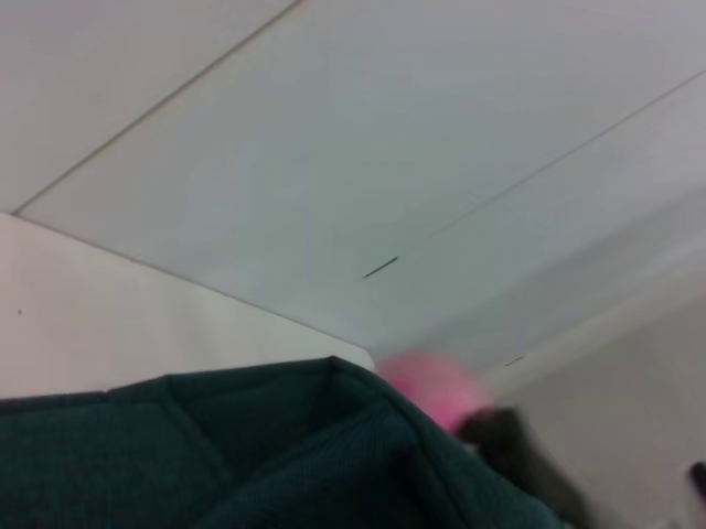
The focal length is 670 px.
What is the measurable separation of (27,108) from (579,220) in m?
0.634

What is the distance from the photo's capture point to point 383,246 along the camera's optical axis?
69.5 cm

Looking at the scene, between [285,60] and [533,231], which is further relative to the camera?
[533,231]

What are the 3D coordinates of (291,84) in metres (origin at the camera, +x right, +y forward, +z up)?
(-0.036, 0.445, 0.121)

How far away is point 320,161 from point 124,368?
8.38 inches

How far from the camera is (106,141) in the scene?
17.07 inches

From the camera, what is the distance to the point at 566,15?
481mm

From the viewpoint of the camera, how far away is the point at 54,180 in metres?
0.445

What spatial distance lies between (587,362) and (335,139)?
3.718ft

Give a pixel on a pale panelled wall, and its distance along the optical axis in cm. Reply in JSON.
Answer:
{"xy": [364, 143], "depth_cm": 52.8}

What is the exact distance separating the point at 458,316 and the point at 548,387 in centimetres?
61.2

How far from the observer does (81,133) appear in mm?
420

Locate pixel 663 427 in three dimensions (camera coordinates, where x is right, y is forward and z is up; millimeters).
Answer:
(651, 1394, -328)

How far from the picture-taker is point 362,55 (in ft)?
1.460

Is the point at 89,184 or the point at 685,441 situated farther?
the point at 685,441

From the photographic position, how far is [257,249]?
0.611 m

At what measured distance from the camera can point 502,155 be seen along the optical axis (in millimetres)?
617
